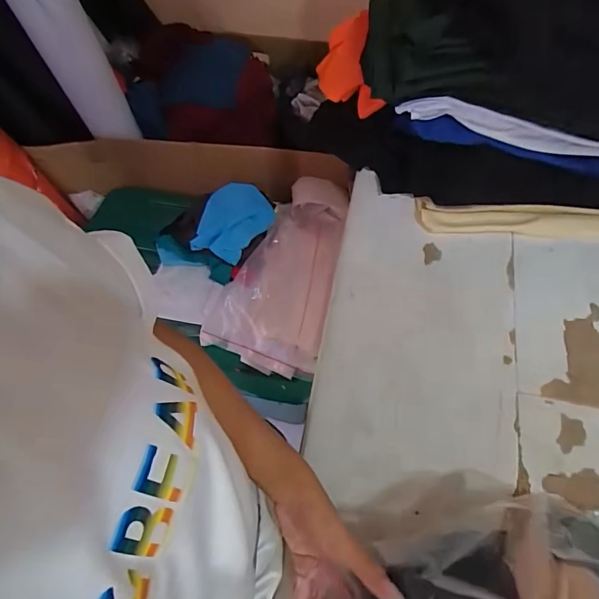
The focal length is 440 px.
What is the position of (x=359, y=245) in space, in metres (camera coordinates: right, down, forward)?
(0.081, -0.073, 0.591)

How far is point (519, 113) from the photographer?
0.544 meters

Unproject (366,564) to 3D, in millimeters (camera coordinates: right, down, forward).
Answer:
(46, 183, 301)

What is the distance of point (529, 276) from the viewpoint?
1.819 feet

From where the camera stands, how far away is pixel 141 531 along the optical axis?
0.686 ft

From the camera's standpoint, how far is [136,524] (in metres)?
0.208

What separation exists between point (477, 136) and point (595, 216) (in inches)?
7.63

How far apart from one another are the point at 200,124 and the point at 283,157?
10.51 inches

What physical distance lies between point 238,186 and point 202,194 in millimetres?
187

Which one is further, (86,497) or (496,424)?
(496,424)

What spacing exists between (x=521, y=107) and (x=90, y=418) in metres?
0.580

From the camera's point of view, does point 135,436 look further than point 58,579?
Yes

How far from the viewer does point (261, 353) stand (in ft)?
2.834

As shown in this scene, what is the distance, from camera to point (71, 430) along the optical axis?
0.636 feet

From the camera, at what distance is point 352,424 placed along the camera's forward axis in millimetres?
468

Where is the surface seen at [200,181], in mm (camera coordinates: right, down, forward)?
(-246, -294, 1089)

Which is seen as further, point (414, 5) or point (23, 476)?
point (414, 5)

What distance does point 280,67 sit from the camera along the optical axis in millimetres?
1292

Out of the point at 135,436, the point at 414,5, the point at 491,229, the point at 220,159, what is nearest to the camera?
the point at 135,436

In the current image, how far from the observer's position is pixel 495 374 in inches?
19.51

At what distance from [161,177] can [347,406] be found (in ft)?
2.774

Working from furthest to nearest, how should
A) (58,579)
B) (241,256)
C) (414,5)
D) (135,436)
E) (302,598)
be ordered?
(241,256)
(414,5)
(302,598)
(135,436)
(58,579)

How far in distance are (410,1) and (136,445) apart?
1.846 ft
